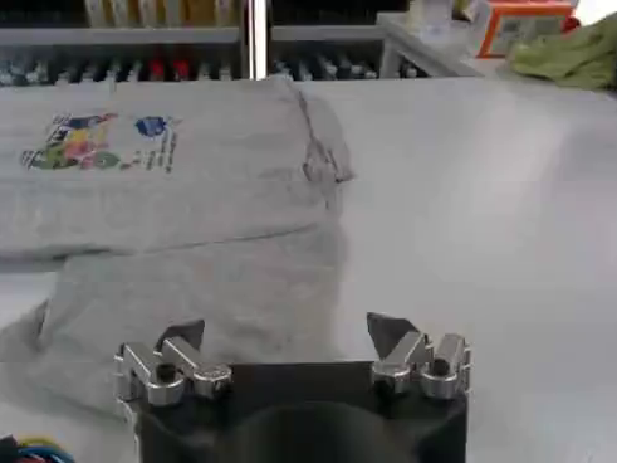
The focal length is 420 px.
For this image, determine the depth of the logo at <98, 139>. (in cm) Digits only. 43.6
